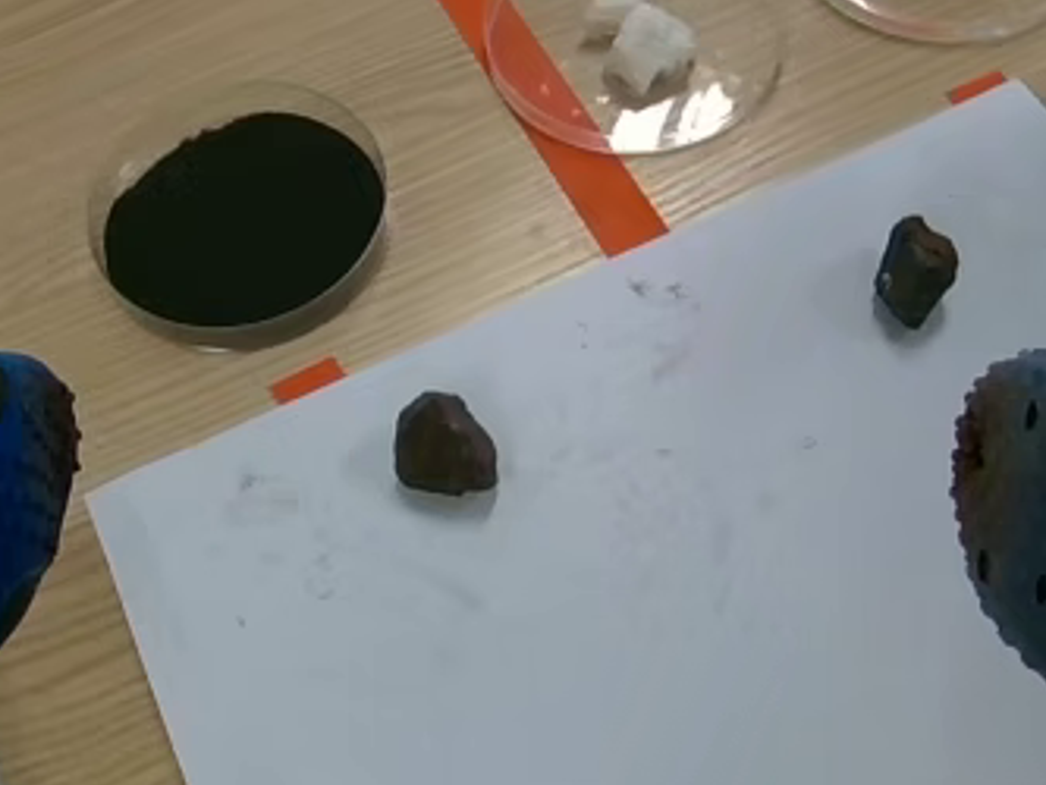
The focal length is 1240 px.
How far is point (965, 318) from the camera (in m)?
0.34
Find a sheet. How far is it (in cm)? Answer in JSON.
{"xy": [714, 748], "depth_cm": 29.0}
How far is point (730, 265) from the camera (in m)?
0.35
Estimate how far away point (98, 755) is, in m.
0.30
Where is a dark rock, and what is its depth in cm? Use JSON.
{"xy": [444, 444], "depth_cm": 31.3}
